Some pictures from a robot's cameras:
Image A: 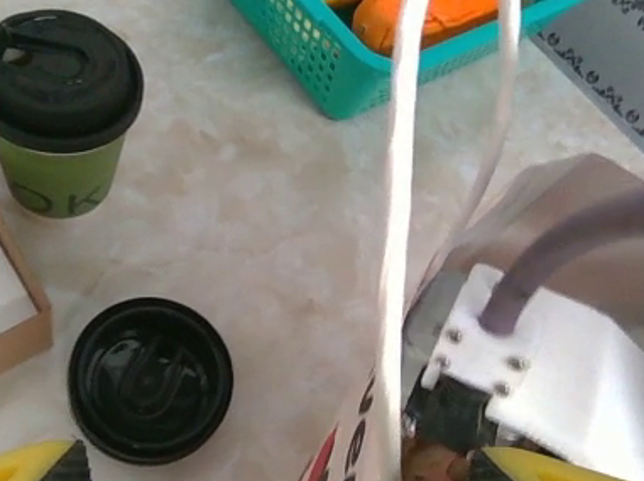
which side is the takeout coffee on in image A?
Left

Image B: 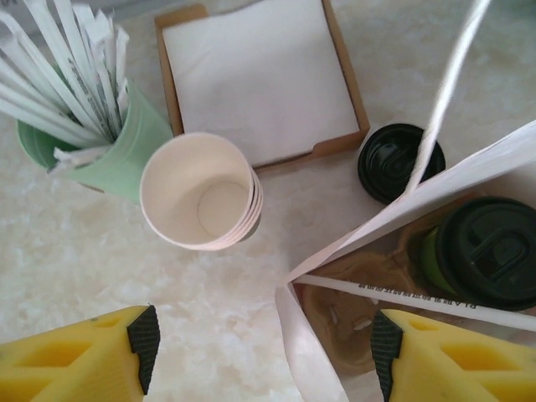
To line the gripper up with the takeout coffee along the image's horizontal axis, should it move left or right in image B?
Right

